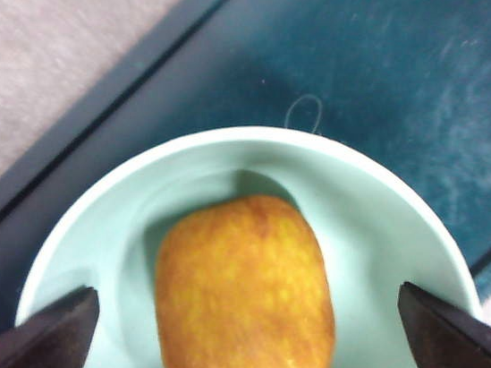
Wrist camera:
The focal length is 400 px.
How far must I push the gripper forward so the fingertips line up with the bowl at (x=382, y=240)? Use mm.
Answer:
17 millimeters
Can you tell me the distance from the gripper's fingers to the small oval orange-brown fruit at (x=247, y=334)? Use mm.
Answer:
13 millimeters
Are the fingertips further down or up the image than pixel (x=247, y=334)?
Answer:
up
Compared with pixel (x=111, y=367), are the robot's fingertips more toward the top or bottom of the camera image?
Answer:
top
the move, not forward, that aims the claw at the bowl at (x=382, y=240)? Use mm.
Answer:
right 43 millimeters, up 10 millimeters
